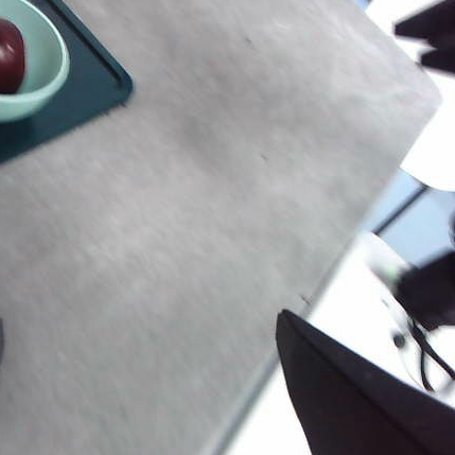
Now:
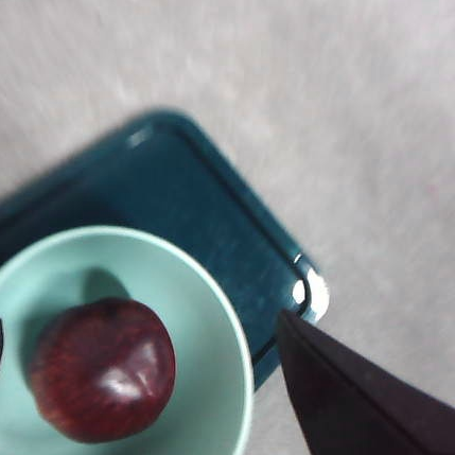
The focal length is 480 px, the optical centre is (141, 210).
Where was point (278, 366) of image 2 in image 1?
[102, 120]
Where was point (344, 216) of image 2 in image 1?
[151, 62]
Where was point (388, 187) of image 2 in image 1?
[182, 55]
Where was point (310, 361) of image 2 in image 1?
on the gripper
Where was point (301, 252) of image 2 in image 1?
[120, 67]
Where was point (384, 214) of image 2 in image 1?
[178, 67]
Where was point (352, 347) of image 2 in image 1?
[151, 121]
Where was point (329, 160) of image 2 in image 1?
[144, 35]
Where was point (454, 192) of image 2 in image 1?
[226, 67]
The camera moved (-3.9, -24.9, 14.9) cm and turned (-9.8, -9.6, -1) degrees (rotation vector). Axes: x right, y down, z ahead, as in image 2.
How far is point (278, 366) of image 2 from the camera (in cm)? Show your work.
Same point in image 1: (102, 120)
Lens distortion: small
Corrected for the turn = (102, 120) rotated by (9.8, 9.6, 1) degrees = (185, 31)
Shift in y = 31 - 366 = -335 px
Pixels from centre = 31 - 210 = -179 px
Depth = (focal length * move down - pixels from centre * move ahead) / shift = (480 * (-24.9) - (-179) * 14.9) / (-335) = (-11952 - (-2667.1)) / (-335) = -9284.9 / (-335) = 27.7 cm
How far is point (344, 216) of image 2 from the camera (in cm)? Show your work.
Same point in image 1: (151, 62)
Lens distortion: small
Corrected for the turn = (151, 62) rotated by (9.8, 9.6, 1) degrees = (240, -37)
Shift in y = -37 - 216 = -253 px
Pixels from centre = -37 - 210 = -247 px
Depth = (focal length * move down - pixels from centre * move ahead) / shift = (480 * (-24.9) - (-247) * 14.9) / (-253) = (-11952 - (-3680.3)) / (-253) = -8271.7 / (-253) = 32.7 cm
